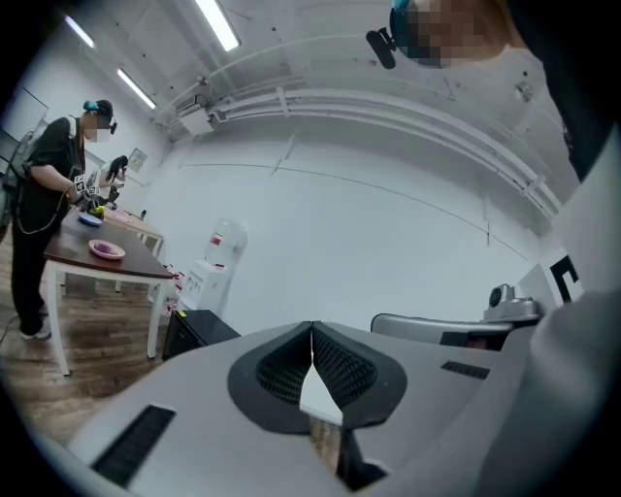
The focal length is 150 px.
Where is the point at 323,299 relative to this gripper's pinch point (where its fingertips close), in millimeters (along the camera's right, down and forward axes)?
(102, 361, 1046)

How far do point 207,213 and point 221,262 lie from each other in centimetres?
90.3

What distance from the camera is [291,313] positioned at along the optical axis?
118.3 centimetres

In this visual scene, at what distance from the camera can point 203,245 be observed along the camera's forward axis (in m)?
1.58

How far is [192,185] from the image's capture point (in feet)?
6.47

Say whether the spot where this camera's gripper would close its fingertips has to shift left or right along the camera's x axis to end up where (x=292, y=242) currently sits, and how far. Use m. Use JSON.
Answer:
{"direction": "left", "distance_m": 0.169}

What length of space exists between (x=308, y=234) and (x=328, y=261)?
1.017ft

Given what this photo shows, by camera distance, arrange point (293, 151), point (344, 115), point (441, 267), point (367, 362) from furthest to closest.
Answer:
1. point (293, 151)
2. point (344, 115)
3. point (441, 267)
4. point (367, 362)

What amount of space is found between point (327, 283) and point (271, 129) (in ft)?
7.84

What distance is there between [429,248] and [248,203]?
187.1 centimetres

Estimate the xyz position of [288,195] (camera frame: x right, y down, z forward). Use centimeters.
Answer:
(-22.3, -55.6, 146.8)

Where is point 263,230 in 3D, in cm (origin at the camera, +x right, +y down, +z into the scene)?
(-47.0, -18.5, 143.1)

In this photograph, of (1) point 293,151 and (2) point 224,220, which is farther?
(1) point 293,151

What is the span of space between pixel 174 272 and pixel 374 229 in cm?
239.6

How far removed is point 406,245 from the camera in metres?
1.11

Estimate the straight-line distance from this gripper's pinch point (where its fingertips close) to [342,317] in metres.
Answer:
1.13

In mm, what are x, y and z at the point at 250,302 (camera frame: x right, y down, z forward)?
(-558, 506, 1281)

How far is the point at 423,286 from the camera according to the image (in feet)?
3.29

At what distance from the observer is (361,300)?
1092 millimetres

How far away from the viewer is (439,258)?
101.9 cm

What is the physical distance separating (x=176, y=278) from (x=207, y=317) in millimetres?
858

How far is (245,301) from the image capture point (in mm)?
1295

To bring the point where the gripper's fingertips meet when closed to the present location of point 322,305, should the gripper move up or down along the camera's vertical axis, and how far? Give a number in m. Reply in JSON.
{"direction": "down", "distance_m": 0.408}

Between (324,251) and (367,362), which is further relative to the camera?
(324,251)

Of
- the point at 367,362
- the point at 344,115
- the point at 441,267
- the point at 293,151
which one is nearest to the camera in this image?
the point at 367,362

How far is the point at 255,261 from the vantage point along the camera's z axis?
136.7 centimetres

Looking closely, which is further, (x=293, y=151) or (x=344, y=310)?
(x=293, y=151)
